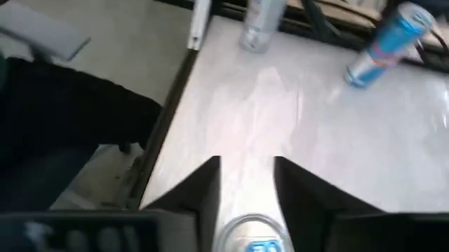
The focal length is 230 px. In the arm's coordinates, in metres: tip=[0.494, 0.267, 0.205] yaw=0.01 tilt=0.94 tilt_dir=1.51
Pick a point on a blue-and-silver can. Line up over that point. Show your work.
Blue-and-silver can: pixel (387, 50)
Where the gripper would land: (220, 230)
Offset right in the picture ≈ 0.246 m
Offset up in the picture ≈ 0.245 m
Picture right, in the arm's axes = (cos(yaw), sin(yaw)) = (cos(0.01), sin(0.01)) = (1.000, 0.010)
Picture up, in the arm's axes = (-sin(yaw), cos(yaw)) = (-0.010, 1.000)
Move = offset right * picture right + offset up * picture up = 0.246 * (1.000, 0.010) + 0.245 * (-0.010, 1.000) = (0.244, 0.247) m
Goal = tip + move = (0.494, 0.267) + (0.244, 0.247) = (0.738, 0.514) m
Length of the move = sqrt(0.244^2 + 0.247^2) = 0.347 m
Lined up before moving (within 0.02 m)? 0.347 >= 0.02, so no
